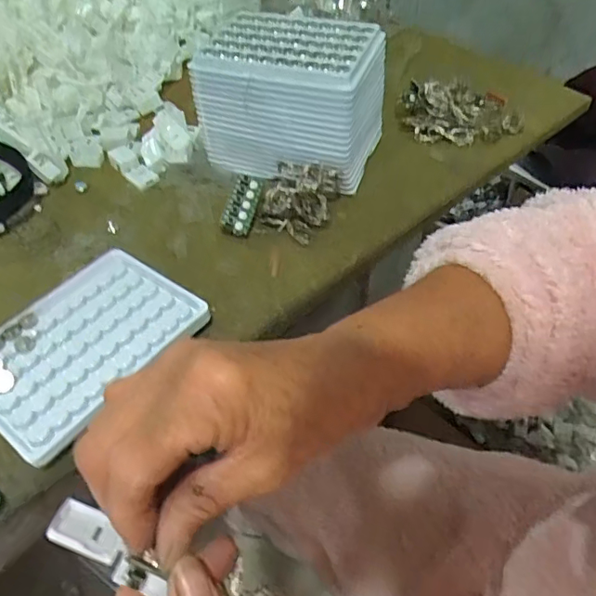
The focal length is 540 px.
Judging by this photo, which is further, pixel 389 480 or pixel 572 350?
pixel 389 480

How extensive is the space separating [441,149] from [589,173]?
76.5 cm

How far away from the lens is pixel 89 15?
1.840 feet

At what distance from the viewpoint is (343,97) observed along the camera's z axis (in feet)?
1.227

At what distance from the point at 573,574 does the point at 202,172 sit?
1.270 ft

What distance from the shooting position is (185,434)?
0.618ft

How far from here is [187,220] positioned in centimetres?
43.0

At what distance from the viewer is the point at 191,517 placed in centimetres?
21.1

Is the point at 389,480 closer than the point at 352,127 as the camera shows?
No

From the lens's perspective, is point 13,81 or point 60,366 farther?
point 13,81

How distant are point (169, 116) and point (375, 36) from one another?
0.192 meters

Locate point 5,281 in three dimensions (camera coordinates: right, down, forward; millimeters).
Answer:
(-209, -12, 384)

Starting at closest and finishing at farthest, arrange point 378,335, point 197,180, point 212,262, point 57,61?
1. point 378,335
2. point 212,262
3. point 197,180
4. point 57,61

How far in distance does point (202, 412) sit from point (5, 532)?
0.164 meters

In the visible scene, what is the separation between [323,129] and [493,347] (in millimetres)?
218

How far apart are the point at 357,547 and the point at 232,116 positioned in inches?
14.85

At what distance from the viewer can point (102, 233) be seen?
1.366ft

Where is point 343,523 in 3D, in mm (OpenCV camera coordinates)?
(41, 202, 482)

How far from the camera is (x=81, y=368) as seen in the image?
0.317 m

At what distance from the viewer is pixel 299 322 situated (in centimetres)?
36.0

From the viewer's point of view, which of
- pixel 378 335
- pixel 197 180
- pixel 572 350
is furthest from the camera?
pixel 197 180

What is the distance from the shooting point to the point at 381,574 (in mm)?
453

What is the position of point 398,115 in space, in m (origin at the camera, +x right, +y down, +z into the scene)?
(0.096, -0.174, 0.514)
